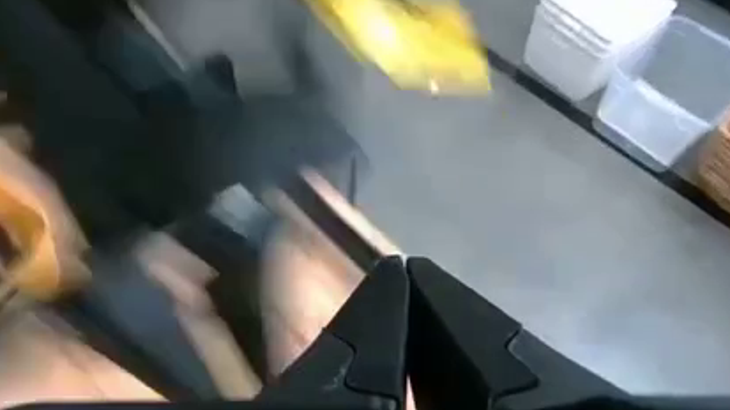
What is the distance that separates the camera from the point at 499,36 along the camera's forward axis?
2.14 metres

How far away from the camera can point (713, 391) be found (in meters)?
1.43

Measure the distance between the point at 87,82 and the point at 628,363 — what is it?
1.54 metres

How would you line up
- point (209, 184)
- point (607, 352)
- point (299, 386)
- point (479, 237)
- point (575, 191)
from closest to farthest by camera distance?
point (299, 386) → point (209, 184) → point (607, 352) → point (479, 237) → point (575, 191)

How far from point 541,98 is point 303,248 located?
5.246 ft

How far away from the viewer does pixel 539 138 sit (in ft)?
6.12

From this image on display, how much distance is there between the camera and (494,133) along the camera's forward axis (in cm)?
186.1

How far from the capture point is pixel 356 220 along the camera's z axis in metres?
0.60

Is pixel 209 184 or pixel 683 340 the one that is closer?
pixel 209 184

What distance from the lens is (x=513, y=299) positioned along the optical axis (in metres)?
1.52

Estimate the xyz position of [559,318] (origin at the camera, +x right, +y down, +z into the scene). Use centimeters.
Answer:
(50.4, 29.5, 150.8)

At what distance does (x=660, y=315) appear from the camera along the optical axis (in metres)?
1.54

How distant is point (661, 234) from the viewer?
66.55 inches

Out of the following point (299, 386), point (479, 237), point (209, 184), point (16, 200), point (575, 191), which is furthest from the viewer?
point (575, 191)

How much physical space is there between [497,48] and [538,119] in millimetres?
358

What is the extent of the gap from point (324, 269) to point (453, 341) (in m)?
0.50

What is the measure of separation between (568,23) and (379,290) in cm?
194.9

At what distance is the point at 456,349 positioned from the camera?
0.07 meters

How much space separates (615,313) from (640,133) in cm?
61.5

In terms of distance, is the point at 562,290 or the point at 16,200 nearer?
the point at 16,200

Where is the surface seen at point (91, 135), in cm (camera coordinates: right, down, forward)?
(-8.9, -2.3, 18.4)

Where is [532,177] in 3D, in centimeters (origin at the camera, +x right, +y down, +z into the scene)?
(51.5, -8.5, 176.9)

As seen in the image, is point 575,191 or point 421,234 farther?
point 575,191
